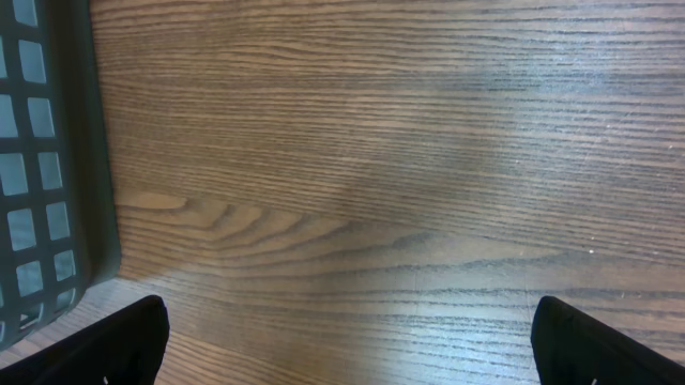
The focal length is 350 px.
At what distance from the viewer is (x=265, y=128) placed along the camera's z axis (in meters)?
0.24

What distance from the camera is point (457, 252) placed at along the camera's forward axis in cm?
20.5

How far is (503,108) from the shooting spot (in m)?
0.18

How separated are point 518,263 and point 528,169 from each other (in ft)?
0.17

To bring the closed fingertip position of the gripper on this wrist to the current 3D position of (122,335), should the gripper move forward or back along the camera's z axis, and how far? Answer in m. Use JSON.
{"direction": "back", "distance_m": 0.018}

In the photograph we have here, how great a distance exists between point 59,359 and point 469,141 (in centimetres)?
18.8

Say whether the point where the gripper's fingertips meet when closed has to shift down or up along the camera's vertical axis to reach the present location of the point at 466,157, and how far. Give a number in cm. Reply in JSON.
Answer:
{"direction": "up", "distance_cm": 5.4}

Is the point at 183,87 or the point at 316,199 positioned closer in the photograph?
the point at 316,199

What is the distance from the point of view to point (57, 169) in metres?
0.25

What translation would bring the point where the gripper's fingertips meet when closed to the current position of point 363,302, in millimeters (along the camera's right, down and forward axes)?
(14, 38, 136)

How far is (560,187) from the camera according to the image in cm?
18.1

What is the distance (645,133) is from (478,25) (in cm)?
9.7

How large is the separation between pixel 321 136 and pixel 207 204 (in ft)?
0.36

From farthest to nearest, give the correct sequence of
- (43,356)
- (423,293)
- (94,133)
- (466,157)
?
1. (94,133)
2. (423,293)
3. (466,157)
4. (43,356)

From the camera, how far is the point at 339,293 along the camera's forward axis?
0.24m

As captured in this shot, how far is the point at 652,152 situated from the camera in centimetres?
16.5

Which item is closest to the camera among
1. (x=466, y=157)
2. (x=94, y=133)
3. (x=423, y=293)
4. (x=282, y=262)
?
(x=466, y=157)

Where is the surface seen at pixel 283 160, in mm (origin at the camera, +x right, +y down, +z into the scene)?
(-41, -22, 235)

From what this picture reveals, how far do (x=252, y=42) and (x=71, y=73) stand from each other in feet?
0.47

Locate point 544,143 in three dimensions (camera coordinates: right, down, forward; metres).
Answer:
(0.105, -0.026, 0.181)

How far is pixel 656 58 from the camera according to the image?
16.0 cm

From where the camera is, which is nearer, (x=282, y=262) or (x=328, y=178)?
(x=328, y=178)

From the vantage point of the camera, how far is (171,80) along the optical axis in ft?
0.84

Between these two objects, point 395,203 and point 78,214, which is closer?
point 395,203

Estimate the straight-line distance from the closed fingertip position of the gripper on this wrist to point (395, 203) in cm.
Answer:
12.5

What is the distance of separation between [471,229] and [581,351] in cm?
13.4

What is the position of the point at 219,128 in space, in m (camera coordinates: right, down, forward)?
(-0.089, -0.047, 0.249)
